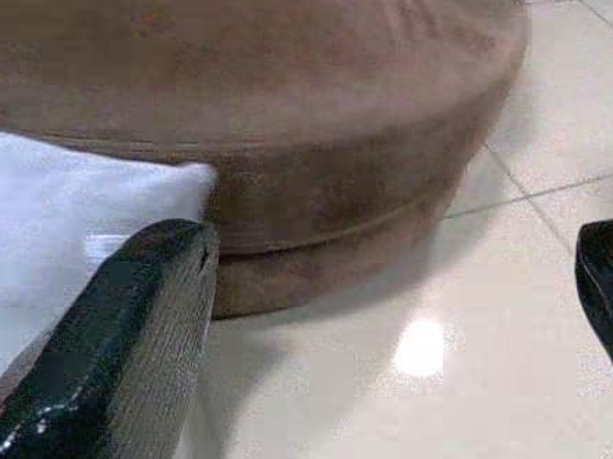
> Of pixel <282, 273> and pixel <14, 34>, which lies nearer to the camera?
pixel <14, 34>
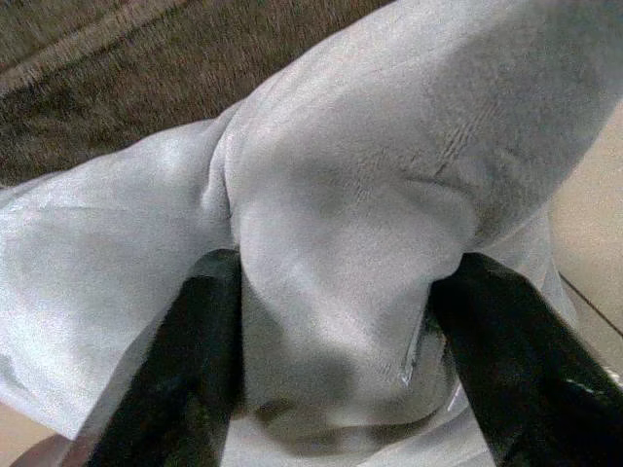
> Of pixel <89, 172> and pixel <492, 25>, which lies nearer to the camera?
pixel <492, 25>
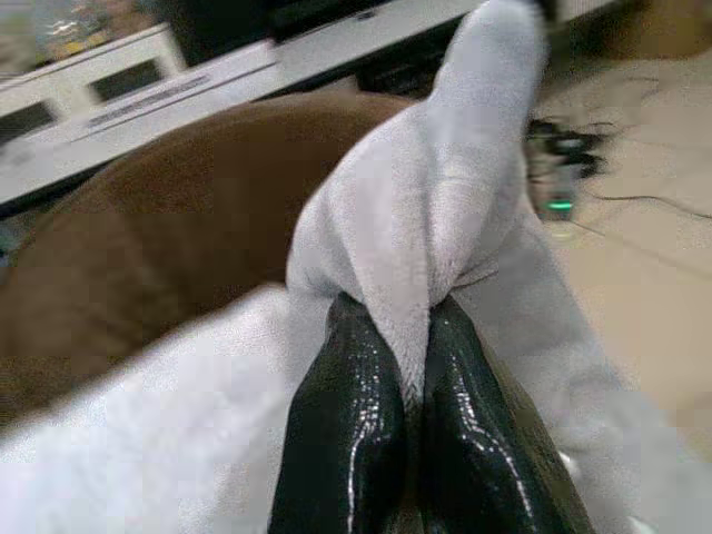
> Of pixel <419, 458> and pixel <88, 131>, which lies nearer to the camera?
pixel <419, 458>
